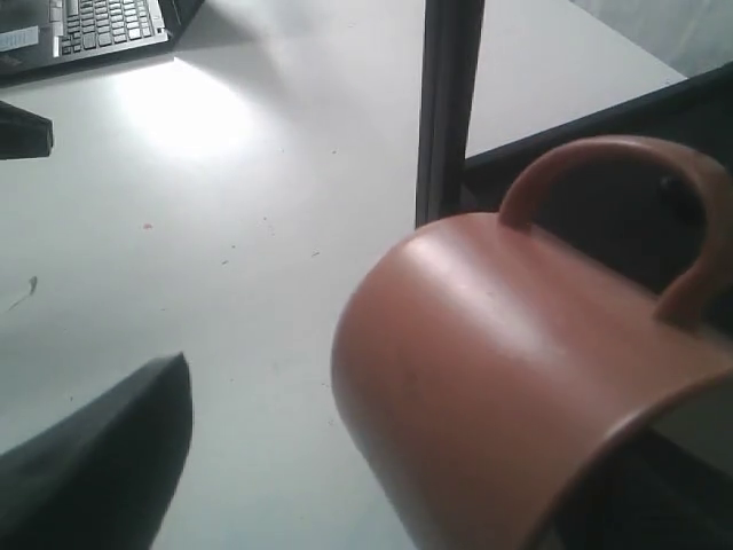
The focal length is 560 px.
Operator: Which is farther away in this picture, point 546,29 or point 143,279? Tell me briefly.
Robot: point 546,29
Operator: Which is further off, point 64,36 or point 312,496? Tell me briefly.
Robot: Point 64,36.
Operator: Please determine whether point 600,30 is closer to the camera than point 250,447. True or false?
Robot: false
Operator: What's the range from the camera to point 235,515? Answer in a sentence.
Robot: It's roughly 331 millimetres from the lens.
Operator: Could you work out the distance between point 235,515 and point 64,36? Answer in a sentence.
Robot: The distance is about 618 millimetres.
